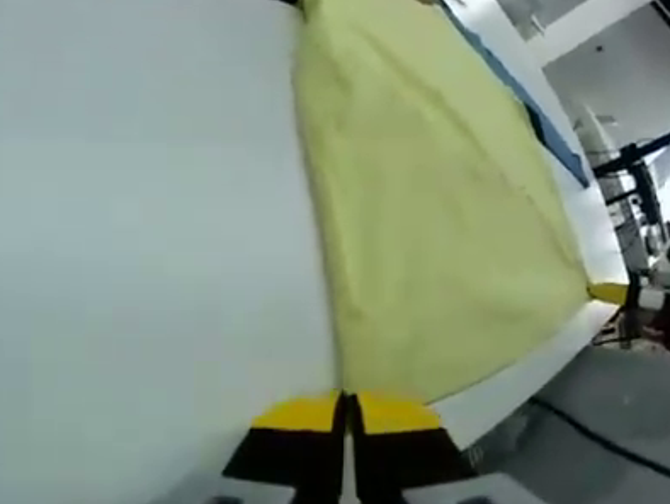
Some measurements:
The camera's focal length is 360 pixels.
- i need the depth for point (216, 399)
Answer in mm. Roughly is fine. Use a full sentence.
- Seen from the camera, point (216, 399) lies at a depth of 105 millimeters.
- Tell me how far into the scene point (514, 40) sits, measured from the camera. Answer in mm. Roughly is fine. Use a full sentence.
- The depth at point (514, 40) is 696 millimeters.
- Report the point-to-point distance between point (500, 407) and point (459, 193). Answer in mm. Roughly is fine. Use a full sentence.
- Between point (500, 407) and point (459, 193), the distance is 141 millimeters.
- Is point (459, 193) or is point (218, 111) the farther one from the camera? Use a full sentence.
- In this photo, of point (459, 193) and point (218, 111), the more distant one is point (459, 193).
- Which of point (500, 407) and point (198, 53) is the camera farther from? Use a full sentence.
- Of point (500, 407) and point (198, 53), the more remote from the camera is point (500, 407).
- What's the length of the vector from point (165, 361) to point (218, 111), in mm? Roughly is fine. Use a full sentence.
- As the crow flies, point (165, 361) to point (218, 111) is 102 millimeters.
